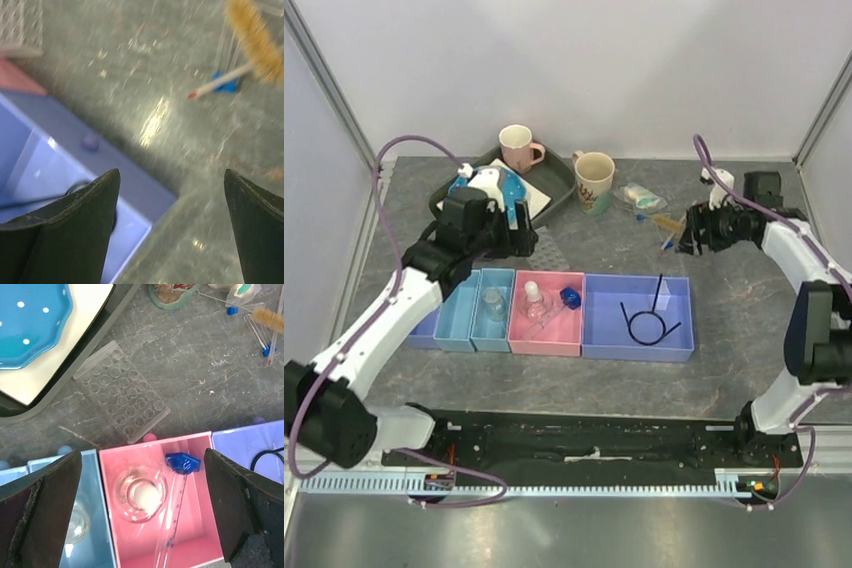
**Question:** Camera view: the tan brush stick located at column 256, row 38 left or right of the gripper? Tell me briefly.
**Answer:** Easy: right.

**Question:** From the fingertips, how far forward (along the gripper axis) is the tan brush stick located at column 256, row 38? Roughly is fine. Tell me briefly.
**Answer:** The tan brush stick located at column 256, row 38 is 11 centimetres ahead.

